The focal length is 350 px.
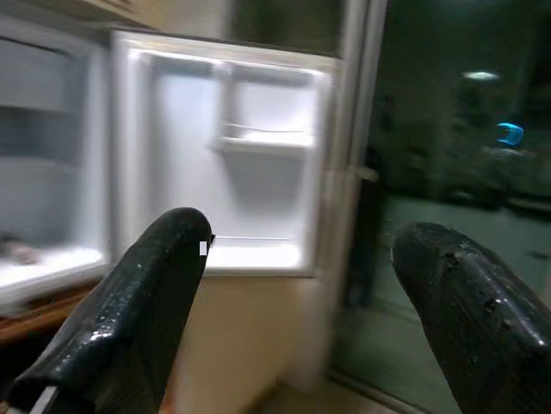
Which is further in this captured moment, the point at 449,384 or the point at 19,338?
the point at 19,338

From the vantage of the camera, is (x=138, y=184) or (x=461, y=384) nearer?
(x=461, y=384)

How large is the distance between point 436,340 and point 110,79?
0.670 m

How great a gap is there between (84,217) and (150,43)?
0.363 m

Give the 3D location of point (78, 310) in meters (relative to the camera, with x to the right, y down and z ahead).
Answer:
(-0.034, 0.019, 0.060)

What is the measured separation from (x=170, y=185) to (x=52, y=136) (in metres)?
0.311

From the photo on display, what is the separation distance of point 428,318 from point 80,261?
67.4 cm

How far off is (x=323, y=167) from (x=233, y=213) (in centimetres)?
18.5

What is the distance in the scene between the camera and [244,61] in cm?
57.4

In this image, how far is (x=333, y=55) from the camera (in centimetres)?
60.2

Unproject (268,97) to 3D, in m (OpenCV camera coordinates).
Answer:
(-0.011, -0.188, 0.616)

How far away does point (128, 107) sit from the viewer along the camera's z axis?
55.1 cm

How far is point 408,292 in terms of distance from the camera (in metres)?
0.094

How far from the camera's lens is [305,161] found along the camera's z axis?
2.005ft

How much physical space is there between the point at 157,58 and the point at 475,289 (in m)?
0.610

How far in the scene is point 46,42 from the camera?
0.590 m

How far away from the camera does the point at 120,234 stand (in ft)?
1.930

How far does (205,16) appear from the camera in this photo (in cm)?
73.6

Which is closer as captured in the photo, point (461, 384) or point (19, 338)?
point (461, 384)

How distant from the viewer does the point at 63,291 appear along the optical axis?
1.968 feet

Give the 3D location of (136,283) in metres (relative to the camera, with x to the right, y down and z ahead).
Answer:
(-0.025, 0.015, 0.064)
